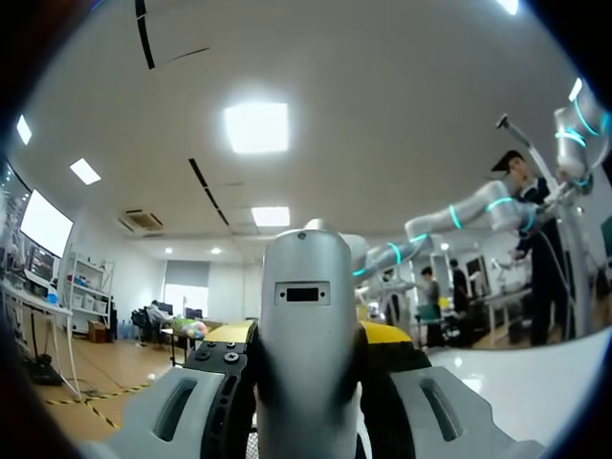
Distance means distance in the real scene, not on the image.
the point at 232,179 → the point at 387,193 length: 7 feet
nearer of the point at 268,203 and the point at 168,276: the point at 268,203
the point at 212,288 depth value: 15 feet
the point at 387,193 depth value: 10 feet
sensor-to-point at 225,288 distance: 15 feet
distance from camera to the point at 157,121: 5 feet
